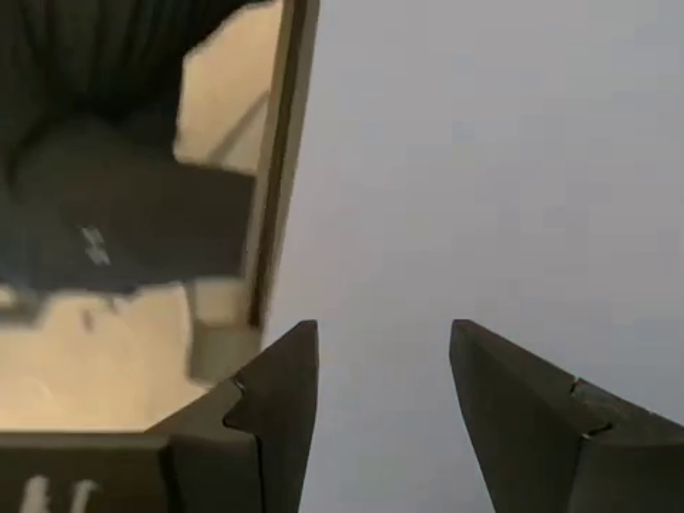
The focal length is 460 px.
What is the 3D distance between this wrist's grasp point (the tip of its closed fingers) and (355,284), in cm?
5.1

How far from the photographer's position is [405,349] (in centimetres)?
14.8

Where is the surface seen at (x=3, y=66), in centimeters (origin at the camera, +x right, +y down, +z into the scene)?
(-33.2, -18.6, 44.9)

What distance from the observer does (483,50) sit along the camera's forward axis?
15.5cm

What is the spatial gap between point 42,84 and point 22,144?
6.6 cm

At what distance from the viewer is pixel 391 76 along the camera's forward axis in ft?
0.548

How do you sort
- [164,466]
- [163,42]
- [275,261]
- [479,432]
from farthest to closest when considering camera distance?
[163,42] > [275,261] > [479,432] > [164,466]

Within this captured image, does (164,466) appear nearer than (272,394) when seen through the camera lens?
Yes

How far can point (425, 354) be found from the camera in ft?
0.477

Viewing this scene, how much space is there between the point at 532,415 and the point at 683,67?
122 millimetres

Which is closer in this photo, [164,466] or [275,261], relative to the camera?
[164,466]

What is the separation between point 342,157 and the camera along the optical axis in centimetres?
16.9

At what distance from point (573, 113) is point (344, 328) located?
0.099 meters

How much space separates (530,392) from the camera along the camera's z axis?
0.228ft

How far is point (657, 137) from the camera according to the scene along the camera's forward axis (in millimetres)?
131

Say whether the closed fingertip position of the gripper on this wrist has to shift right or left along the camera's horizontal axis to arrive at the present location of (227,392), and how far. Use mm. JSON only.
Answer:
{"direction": "left", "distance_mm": 27}

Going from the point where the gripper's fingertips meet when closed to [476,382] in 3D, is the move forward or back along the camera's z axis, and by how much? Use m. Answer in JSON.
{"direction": "back", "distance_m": 0.019}

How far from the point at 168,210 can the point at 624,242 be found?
0.417m

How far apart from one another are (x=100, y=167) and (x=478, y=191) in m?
0.437

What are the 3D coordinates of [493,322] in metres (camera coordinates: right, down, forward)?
(0.045, 0.020, 0.136)

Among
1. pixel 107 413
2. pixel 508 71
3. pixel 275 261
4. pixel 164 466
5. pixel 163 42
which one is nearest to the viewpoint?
pixel 164 466

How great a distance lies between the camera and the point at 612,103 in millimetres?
137

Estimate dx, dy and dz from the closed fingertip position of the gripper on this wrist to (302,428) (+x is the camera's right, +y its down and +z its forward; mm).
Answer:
(-17, 12, -26)

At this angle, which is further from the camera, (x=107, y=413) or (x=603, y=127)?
(x=107, y=413)

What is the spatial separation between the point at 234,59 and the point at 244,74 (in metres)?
0.047

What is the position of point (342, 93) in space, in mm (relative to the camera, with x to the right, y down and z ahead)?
(0, -61, 174)

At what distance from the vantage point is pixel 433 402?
14.2cm
